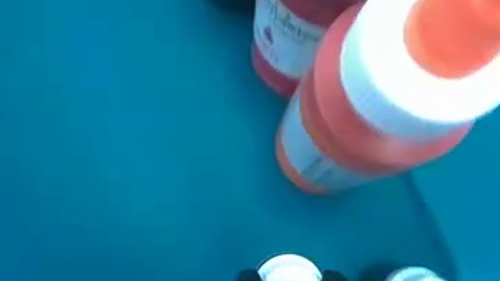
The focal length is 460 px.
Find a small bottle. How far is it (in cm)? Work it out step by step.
Location: (421, 58)
Edges: (369, 0), (480, 115)
Size in pixels = √((480 - 369)² + (115 - 0)²) = 160 px
Physical size ≈ 2.5 cm
Depth = focal length × physical size / size in pixels = 460 × 2.5 / 160 = 7.2 cm
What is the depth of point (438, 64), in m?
0.068
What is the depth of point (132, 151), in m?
0.169
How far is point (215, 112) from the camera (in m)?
0.170
